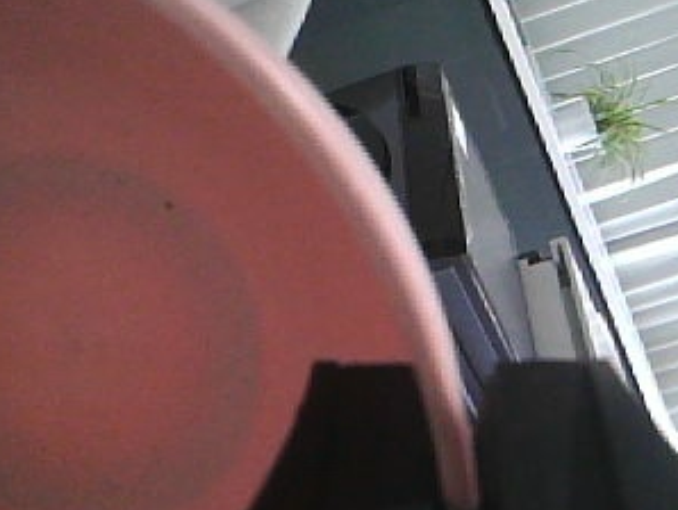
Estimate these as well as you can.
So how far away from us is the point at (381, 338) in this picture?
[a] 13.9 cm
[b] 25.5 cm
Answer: [a]
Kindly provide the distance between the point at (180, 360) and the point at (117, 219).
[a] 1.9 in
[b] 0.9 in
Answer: [b]
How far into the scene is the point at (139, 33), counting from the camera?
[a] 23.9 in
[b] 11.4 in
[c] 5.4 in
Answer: [c]
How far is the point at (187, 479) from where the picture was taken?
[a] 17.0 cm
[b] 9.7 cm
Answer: [a]
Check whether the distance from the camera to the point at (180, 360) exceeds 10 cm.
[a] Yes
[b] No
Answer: [a]
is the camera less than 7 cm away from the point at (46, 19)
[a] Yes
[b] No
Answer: [b]
